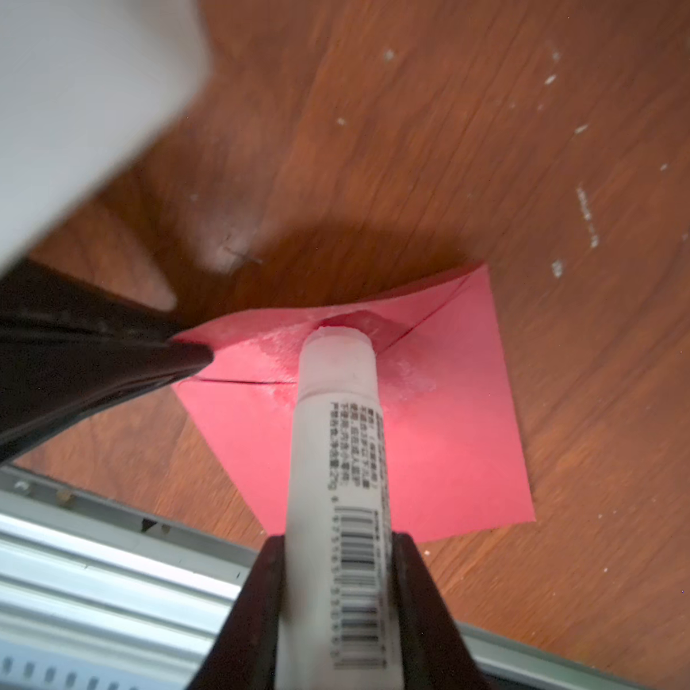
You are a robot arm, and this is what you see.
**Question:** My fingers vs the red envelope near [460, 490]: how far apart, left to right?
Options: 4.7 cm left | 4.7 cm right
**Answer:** 4.7 cm right

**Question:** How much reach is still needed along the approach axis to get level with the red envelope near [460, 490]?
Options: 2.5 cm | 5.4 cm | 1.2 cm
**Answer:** 5.4 cm

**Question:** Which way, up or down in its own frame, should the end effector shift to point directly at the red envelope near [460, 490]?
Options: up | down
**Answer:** down

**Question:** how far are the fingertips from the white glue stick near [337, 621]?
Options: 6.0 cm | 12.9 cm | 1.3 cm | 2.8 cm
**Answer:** 2.8 cm

